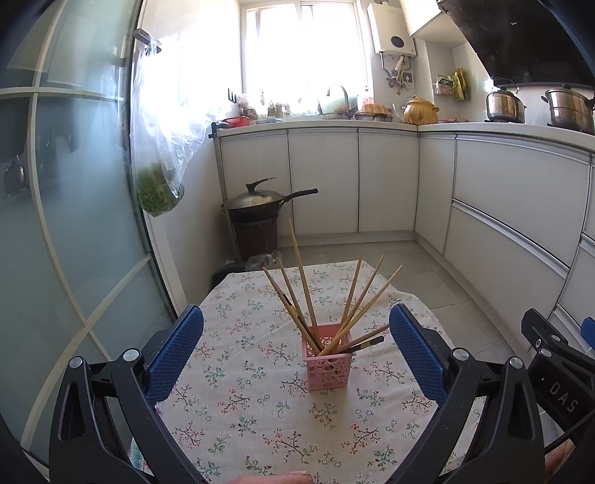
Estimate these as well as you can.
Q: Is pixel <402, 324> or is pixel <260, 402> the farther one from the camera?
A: pixel <260, 402>
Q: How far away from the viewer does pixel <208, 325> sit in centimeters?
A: about 51.0 centimetres
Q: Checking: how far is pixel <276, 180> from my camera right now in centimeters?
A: about 131.4 centimetres
